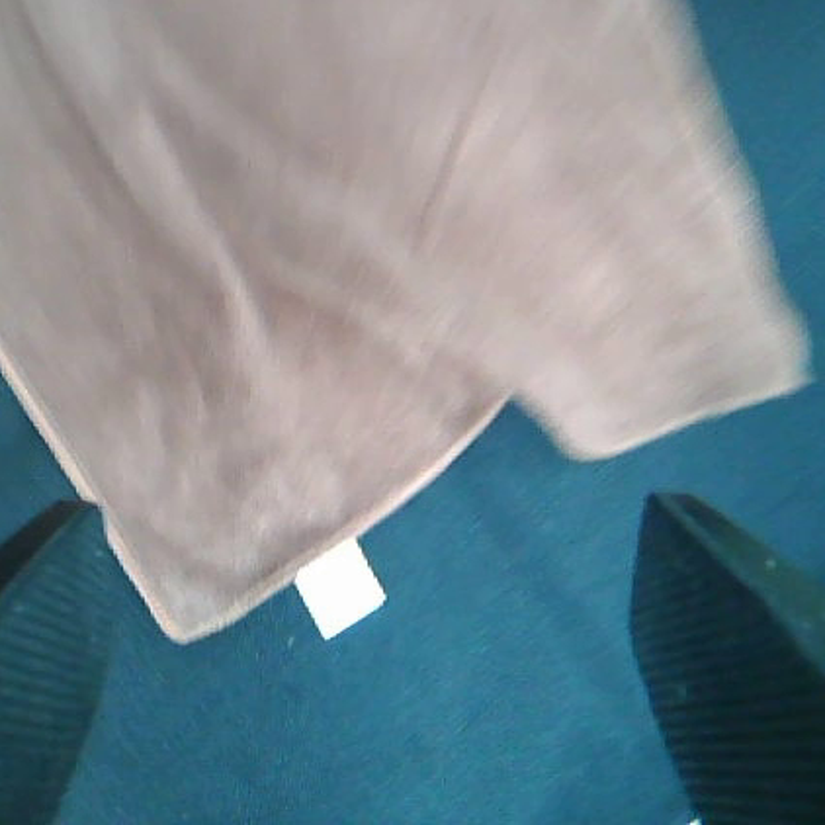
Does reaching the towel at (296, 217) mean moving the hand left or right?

Left, I think.

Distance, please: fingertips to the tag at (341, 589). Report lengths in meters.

0.300 meters in a straight line.

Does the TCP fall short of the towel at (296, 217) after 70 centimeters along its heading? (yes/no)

no

